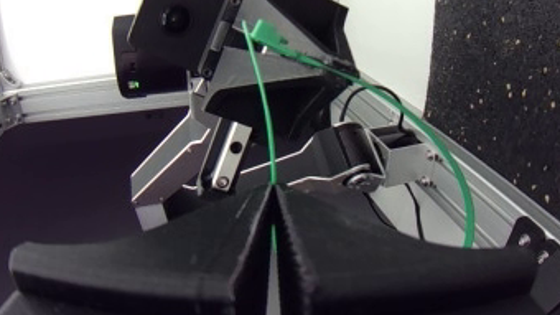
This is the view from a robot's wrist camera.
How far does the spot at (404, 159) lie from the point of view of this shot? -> 46.6 cm.
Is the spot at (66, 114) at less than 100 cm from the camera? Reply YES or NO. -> YES.
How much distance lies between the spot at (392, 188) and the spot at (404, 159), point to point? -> 19.7 cm.
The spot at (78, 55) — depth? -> 70.2 cm.
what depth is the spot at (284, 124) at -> 17.7 cm.
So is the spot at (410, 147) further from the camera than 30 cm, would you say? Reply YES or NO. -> YES.
